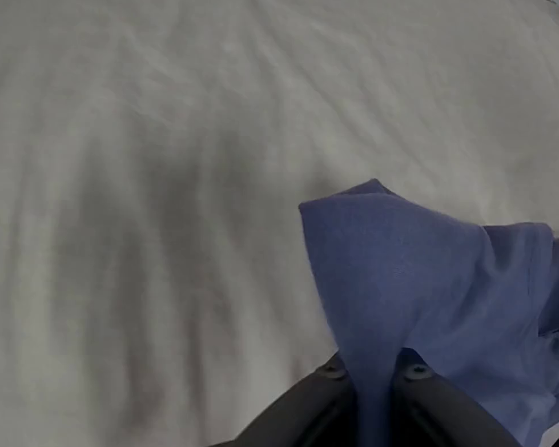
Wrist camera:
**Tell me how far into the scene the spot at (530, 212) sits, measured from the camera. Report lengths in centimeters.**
23.8cm or so.

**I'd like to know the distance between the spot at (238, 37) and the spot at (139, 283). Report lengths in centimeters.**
Roughly 18.7cm in a straight line.

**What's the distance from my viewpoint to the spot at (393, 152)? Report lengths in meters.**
Close to 0.224m.

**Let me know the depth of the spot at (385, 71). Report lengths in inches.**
Its depth is about 10.0in.

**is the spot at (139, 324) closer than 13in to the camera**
yes

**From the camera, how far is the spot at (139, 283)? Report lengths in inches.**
I'd estimate 6.3in.

